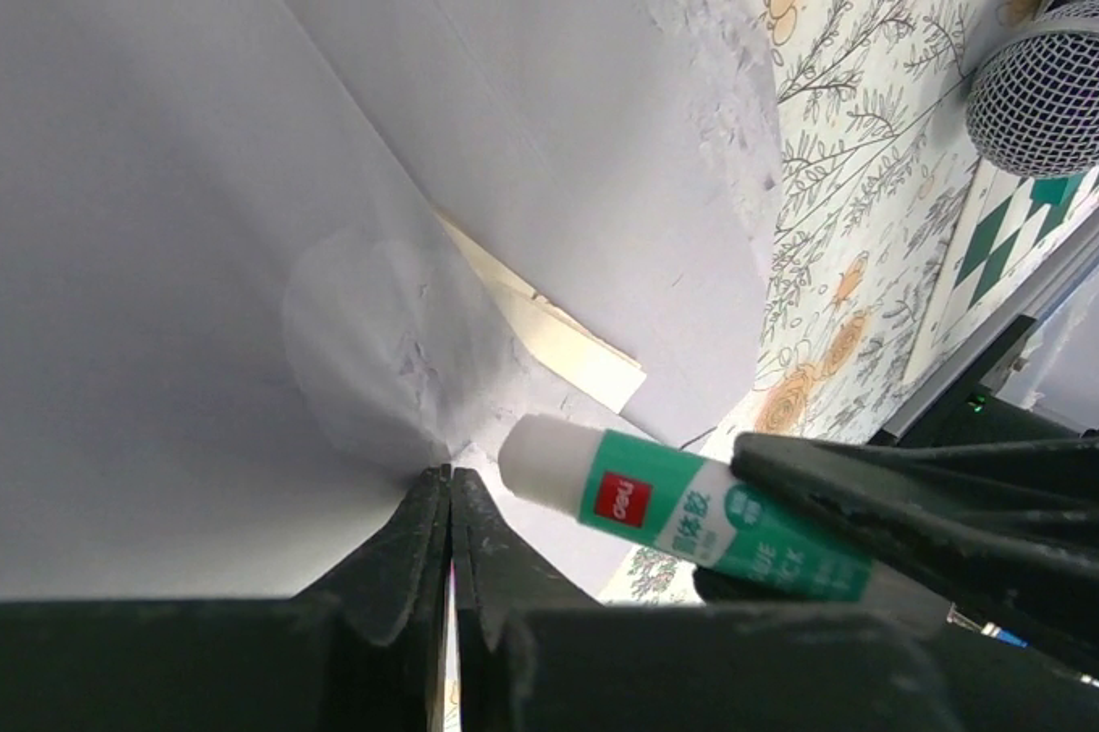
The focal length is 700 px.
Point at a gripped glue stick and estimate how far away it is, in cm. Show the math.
Pixel: (645, 492)
Opposite edges: (711, 567), (741, 482)
Size in the image = √((741 - 711)² + (567 - 482)²) = 90 px
Real size ≈ 1.6 cm
Depth = focal length · real size / size in the image = 700 · 1.6 / 90 = 12.4 cm
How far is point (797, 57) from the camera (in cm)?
16.4
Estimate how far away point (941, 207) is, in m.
0.278
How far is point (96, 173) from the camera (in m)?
0.082
